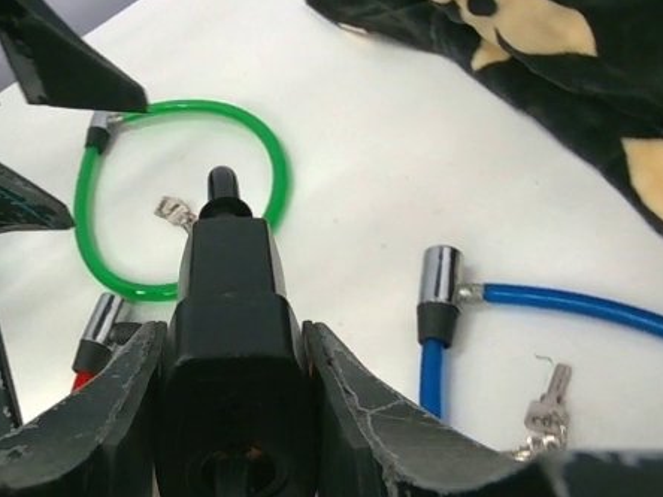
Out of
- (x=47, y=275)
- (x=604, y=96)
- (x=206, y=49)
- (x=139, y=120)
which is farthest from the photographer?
(x=206, y=49)

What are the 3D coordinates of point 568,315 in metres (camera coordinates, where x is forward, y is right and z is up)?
(0.380, 0.130, -0.038)

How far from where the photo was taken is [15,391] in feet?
1.504

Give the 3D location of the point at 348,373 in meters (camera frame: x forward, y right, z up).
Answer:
(0.110, 0.003, -0.021)

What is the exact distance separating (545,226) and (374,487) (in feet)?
1.204

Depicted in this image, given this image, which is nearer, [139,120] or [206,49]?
[139,120]

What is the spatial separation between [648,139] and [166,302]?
0.324 meters

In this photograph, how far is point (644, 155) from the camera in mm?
401

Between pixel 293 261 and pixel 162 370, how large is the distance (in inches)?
13.53

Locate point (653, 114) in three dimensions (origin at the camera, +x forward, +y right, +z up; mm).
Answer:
(388, 178, 75)

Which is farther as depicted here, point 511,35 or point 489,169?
point 489,169

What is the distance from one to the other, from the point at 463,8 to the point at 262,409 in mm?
401

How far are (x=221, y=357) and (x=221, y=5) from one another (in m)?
0.629

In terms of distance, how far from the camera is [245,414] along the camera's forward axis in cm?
10.3

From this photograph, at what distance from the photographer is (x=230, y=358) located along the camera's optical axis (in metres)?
0.101

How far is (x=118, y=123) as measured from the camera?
0.589 metres

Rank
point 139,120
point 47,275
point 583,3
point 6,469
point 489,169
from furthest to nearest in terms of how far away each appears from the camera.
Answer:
1. point 139,120
2. point 47,275
3. point 489,169
4. point 583,3
5. point 6,469

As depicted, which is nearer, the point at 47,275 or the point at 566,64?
the point at 566,64

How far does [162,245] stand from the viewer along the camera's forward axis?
1.621 feet

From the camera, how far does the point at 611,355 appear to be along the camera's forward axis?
36.1 centimetres

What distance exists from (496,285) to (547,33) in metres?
0.150

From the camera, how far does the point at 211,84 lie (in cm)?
59.2

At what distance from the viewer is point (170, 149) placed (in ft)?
1.819
